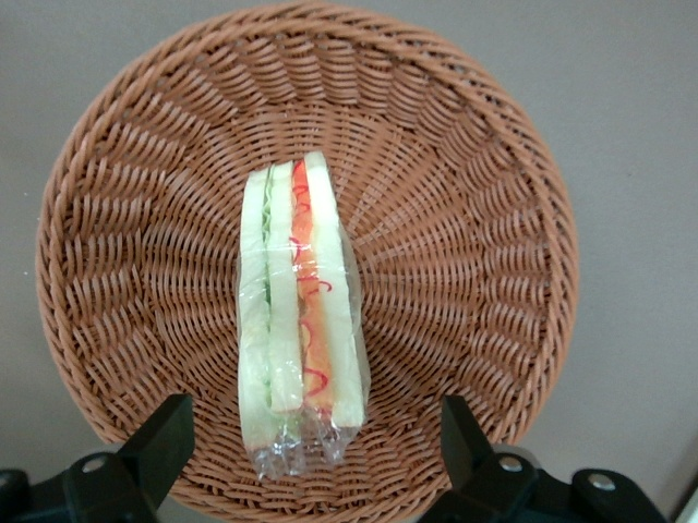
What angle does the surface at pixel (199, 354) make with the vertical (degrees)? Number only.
87
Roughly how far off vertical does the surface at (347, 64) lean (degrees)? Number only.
28
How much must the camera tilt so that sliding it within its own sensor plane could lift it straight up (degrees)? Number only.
82
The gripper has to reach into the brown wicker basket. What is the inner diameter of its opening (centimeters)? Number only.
26.9
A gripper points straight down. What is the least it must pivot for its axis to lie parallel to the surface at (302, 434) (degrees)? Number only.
74
